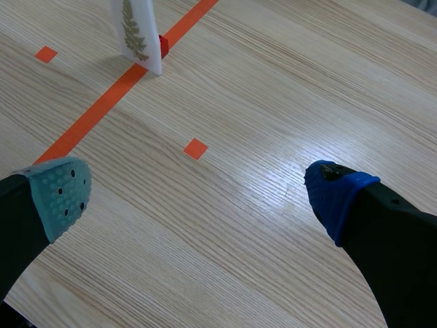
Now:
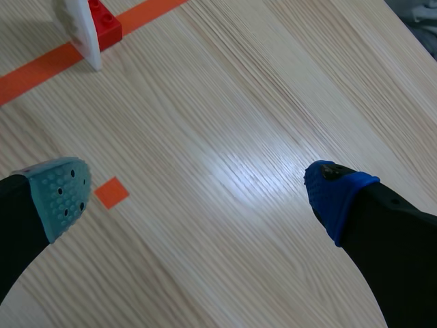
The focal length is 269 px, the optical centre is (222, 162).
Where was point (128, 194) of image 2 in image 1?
[206, 147]
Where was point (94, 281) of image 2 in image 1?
[203, 210]
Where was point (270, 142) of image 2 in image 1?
[294, 90]
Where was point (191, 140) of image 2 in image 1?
[237, 102]
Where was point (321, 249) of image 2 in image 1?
[363, 154]
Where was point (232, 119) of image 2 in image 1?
[261, 82]
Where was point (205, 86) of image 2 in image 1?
[235, 66]
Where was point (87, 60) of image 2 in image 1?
[151, 70]
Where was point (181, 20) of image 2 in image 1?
[202, 29]
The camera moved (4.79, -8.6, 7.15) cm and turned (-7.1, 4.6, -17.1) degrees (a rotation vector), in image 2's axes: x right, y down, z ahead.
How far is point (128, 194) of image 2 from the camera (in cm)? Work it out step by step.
In image 1: (206, 147)
Lens distortion: small
With the camera's turn undone = (206, 147) rotated by (7.1, -4.6, 17.1) degrees = (194, 106)
Parallax in y = 106 - 194 = -88 px
Pixels from centre = 106 - 162 = -56 px
Depth = (focal length * move down - pixels from centre * move ahead) / parallax = (269 * (-8.6) - (-56) * 7.15) / (-88) = (-2313.4 - (-400.4)) / (-88) = -1913 / (-88) = 21.7 cm
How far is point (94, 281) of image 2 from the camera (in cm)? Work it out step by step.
In image 1: (203, 210)
Lens distortion: small
With the camera's turn undone = (203, 210) rotated by (7.1, -4.6, 17.1) degrees = (173, 166)
Parallax in y = 166 - 281 = -115 px
Pixels from centre = 166 - 162 = 4 px
Depth = (focal length * move down - pixels from centre * move ahead) / parallax = (269 * (-8.6) - 4 * 7.15) / (-115) = (-2313.4 - 28.6) / (-115) = -2342 / (-115) = 20.4 cm
